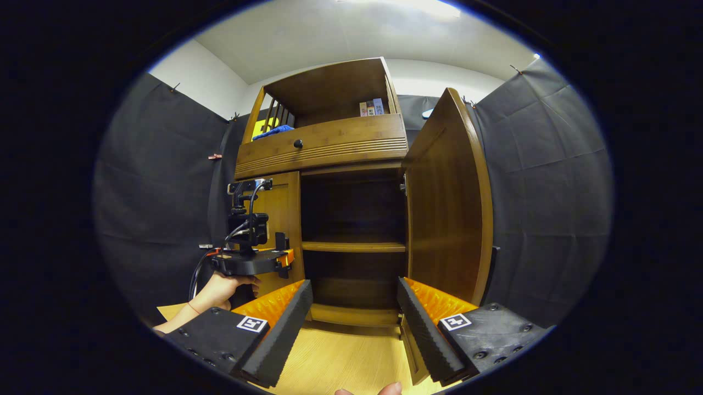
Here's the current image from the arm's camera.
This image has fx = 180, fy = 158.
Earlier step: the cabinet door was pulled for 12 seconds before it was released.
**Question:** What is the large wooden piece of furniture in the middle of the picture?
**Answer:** A wooden cabinet

**Question:** Give the 3D distance separating the point at (273, 130) and pixel (489, 159).
**Answer:** 1.172 m

**Question:** Length of the straight line joining pixel (477, 114) and pixel (219, 240)?
**Answer:** 2.059 m

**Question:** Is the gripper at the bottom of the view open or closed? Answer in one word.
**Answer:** Open

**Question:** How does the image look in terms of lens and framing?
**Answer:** It is a wide fisheye view with curved distortion and black borders around the edges.

**Question:** Do you think the point at (297, 144) or the point at (273, 130) is closer to the camera?
**Answer:** the point at (297, 144)

**Question:** Judging from the image, how far is the point at (297, 144) from pixel (221, 167)?
**Answer:** 0.966 m

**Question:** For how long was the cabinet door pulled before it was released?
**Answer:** 12 seconds

